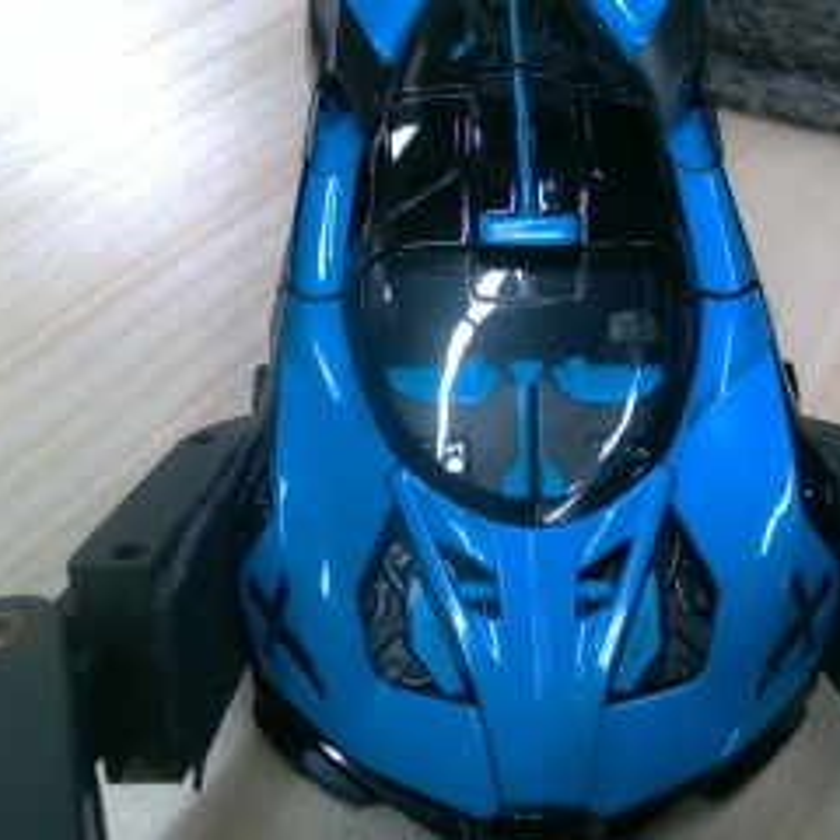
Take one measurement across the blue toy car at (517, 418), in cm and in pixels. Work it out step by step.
Real span ≈ 5.7 cm
Edge pixels: (260, 418), (799, 418)
Span in the image = 799 - 260 = 539 px
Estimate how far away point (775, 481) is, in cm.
7.6
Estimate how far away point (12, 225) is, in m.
0.137
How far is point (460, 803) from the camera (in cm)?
6.8
